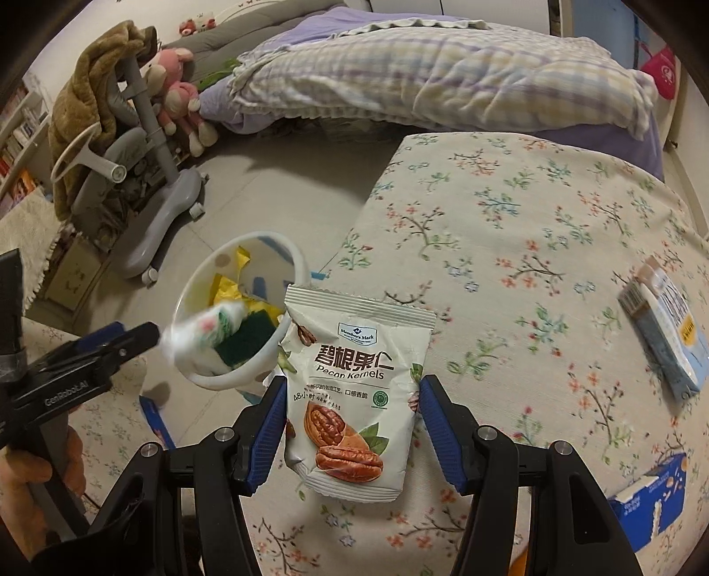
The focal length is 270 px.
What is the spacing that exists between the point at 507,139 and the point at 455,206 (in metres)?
0.15

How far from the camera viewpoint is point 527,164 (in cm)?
22.6

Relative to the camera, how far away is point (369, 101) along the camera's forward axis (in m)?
0.45

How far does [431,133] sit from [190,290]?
14.77 inches

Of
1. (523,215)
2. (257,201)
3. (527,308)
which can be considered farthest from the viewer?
(257,201)

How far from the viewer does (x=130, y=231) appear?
87.2cm

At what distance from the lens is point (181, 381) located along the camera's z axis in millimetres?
593

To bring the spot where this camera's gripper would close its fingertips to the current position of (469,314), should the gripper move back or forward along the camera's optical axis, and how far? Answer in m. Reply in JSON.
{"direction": "forward", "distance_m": 0.051}

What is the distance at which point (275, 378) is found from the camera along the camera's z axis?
0.366 ft

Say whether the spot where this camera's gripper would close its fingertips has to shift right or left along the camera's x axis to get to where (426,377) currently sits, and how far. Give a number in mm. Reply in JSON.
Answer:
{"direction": "right", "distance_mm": 28}

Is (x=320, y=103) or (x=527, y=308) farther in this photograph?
(x=320, y=103)

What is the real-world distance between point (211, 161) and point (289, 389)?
1.55 metres

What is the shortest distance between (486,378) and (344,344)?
0.333 feet

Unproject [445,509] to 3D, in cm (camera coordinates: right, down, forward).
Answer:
(5.4, 12.0, 12.9)

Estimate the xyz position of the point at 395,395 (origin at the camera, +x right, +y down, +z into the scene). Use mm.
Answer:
(16, 35, 111)

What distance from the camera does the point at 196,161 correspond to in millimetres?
1216

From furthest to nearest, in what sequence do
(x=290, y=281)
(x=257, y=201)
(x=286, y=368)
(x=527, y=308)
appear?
1. (x=257, y=201)
2. (x=290, y=281)
3. (x=527, y=308)
4. (x=286, y=368)

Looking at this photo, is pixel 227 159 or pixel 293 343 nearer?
pixel 293 343

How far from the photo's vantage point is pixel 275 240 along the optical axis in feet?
0.94

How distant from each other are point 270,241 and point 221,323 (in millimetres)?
107

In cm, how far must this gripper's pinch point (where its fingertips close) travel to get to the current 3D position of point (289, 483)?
9.9

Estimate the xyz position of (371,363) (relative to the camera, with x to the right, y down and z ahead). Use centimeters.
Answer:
(0.6, 2.2, 11.7)

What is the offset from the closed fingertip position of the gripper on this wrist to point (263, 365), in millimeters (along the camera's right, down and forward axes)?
(-78, 8, 86)

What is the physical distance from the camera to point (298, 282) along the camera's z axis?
239 mm

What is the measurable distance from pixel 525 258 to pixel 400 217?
0.391 feet

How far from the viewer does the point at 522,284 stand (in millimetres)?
179

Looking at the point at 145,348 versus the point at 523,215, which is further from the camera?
the point at 523,215
